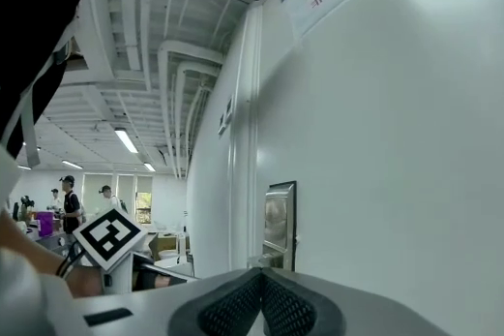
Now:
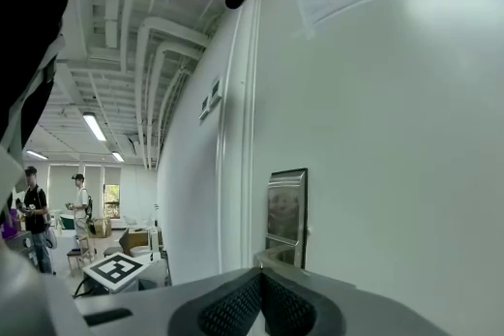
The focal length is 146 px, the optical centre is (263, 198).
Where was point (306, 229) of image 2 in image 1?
[295, 237]
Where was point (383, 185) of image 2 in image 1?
[359, 197]
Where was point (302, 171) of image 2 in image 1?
[291, 184]
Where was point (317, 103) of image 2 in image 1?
[304, 118]
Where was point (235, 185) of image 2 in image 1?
[243, 196]
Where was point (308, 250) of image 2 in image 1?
[297, 257]
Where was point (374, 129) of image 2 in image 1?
[352, 140]
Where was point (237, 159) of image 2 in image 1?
[244, 172]
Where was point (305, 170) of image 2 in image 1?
[294, 183]
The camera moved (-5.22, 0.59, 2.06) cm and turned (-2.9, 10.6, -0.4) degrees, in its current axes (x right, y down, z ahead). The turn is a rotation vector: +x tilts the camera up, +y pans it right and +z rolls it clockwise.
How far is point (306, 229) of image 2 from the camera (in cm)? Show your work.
In image 1: (295, 237)
Lens distortion: small
With the camera's turn undone = (295, 237) rotated by (2.9, -10.6, 0.4) degrees = (267, 229)
Shift in x = 267 − 306 = -39 px
Pixels from centre = 267 − 263 = 4 px
Depth = (focal length × move right − pixels from centre × move ahead) ÷ shift = (146 × (-5.22) − 4 × 2.06) ÷ (-39) = (-762.12 − 8.24) ÷ (-39) = -770.36 ÷ (-39) = 19.8 cm
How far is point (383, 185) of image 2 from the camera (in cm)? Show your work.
In image 1: (359, 197)
Lens distortion: too large to triangulate
Estimated depth ≈ 12.4 cm
